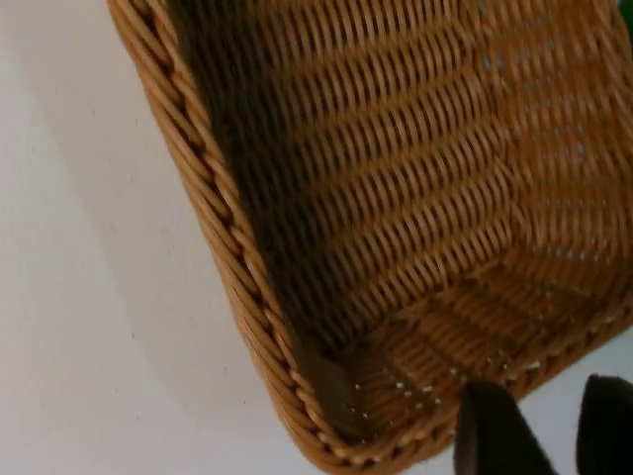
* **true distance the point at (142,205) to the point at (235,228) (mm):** 68
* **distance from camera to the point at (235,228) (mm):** 185
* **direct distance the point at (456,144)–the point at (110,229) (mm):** 159
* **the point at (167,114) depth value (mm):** 180
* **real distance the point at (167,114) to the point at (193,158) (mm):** 15
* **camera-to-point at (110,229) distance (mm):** 232
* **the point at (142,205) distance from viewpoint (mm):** 237
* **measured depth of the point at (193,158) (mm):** 182
